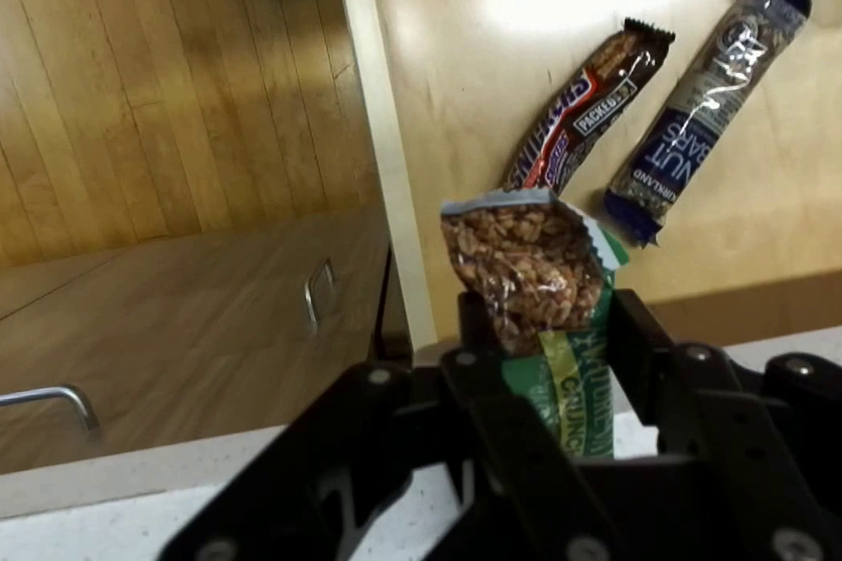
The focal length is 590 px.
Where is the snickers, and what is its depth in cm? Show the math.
Position in the image: (585, 107)
Edge pixels: (559, 89), (609, 128)
Apparent span = sqrt((609 - 559)**2 + (128 - 89)**2) = 63 px
True span ~ 3.6 cm
Distance from the camera = focal length * true span / apparent span = 590 * 3.6 / 63 = 33.7 cm
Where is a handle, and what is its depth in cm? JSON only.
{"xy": [308, 295], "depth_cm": 47.8}
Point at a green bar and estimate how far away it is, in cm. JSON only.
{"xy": [541, 296], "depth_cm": 16.0}
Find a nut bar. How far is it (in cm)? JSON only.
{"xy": [705, 113], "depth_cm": 33.3}
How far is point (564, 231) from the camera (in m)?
0.164
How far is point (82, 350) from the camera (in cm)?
51.4
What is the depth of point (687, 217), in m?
0.361
